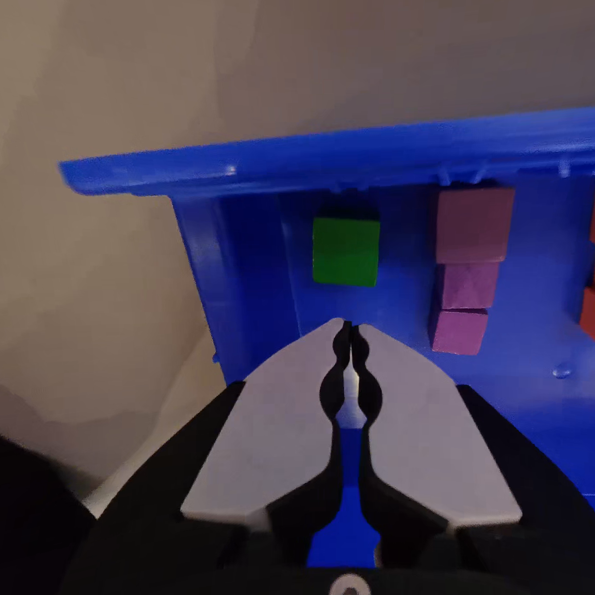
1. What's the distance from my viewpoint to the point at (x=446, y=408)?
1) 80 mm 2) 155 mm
1)
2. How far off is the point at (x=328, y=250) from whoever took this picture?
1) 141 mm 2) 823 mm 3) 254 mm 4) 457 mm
1)
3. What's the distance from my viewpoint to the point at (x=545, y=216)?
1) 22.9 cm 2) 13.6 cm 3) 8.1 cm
2)
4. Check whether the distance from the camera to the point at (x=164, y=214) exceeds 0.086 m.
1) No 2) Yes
2)
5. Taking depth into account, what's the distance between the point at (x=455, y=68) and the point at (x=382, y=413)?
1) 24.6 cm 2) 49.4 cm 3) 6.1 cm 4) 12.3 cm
4)
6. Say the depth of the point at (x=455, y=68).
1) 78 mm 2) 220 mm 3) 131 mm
3)
